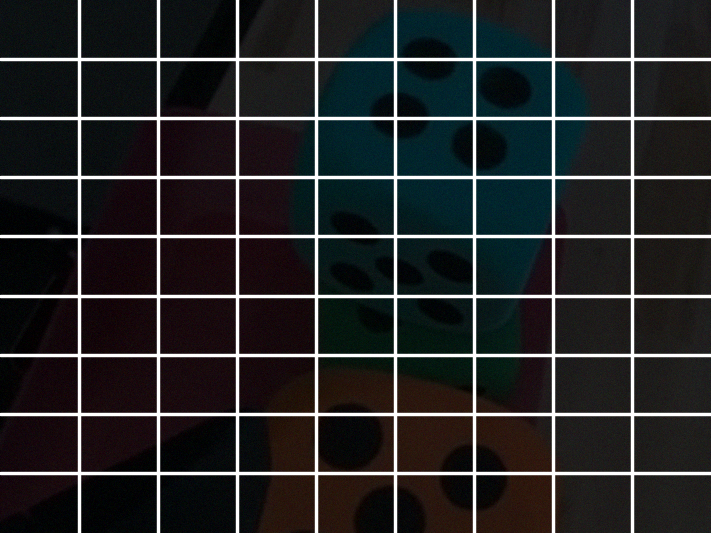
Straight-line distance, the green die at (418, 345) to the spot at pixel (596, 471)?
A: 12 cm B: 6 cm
A
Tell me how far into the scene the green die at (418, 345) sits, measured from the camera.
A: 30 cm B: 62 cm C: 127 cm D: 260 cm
A
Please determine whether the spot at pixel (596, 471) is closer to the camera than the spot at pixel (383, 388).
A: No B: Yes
A
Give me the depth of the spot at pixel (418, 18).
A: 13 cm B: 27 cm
B
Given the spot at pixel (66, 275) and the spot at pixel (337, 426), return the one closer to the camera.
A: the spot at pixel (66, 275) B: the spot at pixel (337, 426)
B
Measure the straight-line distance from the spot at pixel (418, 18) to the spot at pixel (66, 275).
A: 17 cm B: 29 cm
A
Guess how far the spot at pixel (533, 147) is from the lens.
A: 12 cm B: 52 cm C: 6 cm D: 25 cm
D
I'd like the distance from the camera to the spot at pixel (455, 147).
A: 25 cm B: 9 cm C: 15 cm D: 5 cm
A
